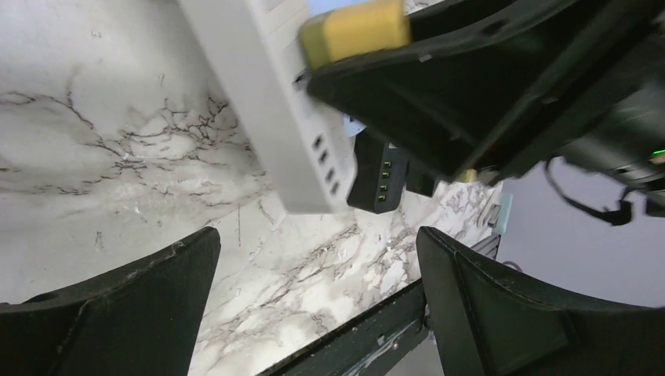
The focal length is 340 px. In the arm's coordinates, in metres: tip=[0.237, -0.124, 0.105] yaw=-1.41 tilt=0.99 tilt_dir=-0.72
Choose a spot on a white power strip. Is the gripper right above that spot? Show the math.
White power strip: pixel (245, 29)
Spot straight below the gripper: (205, 192)
Gap right in the picture ≈ -0.011 m (measured in the arm's xy plane; from this camera angle, the point appears right of the landing spot)
Gap up in the picture ≈ 0.084 m
Picture right, in the arm's axes = (cos(yaw), sin(yaw)) = (cos(-1.41), sin(-1.41)) = (0.160, -0.987)
Picture up, in the arm's axes = (-sin(yaw), cos(yaw)) = (0.987, 0.160)
Move = gap right × picture right + gap up × picture up = -0.011 × (0.160, -0.987) + 0.084 × (0.987, 0.160) = (0.081, 0.024) m
Target = tip + move = (0.237, -0.124) + (0.081, 0.024) = (0.318, -0.100) m
Length of the move = √(0.081² + 0.024²) = 0.084 m
Lined up (within 0.02 m)? 0.084 ≥ 0.02, so no
